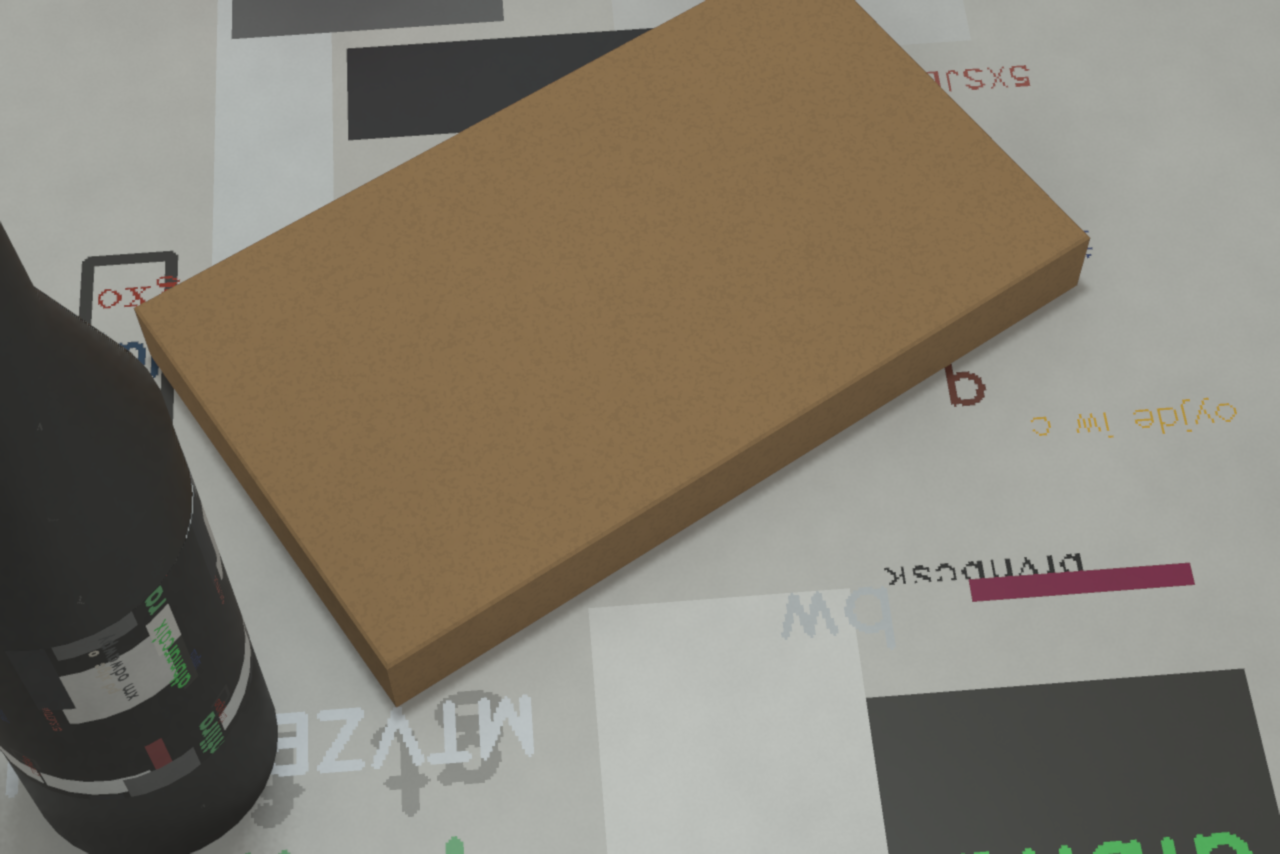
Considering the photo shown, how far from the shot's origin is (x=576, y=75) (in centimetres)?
61.2

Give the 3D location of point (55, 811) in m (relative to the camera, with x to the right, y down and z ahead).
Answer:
(-0.131, 0.086, 0.502)

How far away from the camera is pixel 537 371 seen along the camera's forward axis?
56.3 centimetres

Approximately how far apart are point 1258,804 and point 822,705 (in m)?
0.10

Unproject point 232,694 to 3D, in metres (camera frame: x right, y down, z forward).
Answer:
(-0.089, 0.058, 0.487)

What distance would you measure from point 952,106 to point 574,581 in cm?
17.1

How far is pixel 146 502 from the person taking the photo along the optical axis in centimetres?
41.1

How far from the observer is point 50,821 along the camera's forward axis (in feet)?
1.70

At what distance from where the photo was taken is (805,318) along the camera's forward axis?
57.0 centimetres

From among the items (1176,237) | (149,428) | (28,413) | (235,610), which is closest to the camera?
(28,413)

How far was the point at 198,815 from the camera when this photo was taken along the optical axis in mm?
508

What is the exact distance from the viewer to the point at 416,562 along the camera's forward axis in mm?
535

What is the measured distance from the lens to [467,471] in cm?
54.8

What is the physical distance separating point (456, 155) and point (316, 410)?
0.282 ft

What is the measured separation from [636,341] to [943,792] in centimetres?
13.6

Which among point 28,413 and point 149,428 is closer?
point 28,413

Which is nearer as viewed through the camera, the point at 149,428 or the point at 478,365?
the point at 149,428

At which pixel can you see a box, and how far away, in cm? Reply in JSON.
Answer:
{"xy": [602, 318], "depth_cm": 57.1}
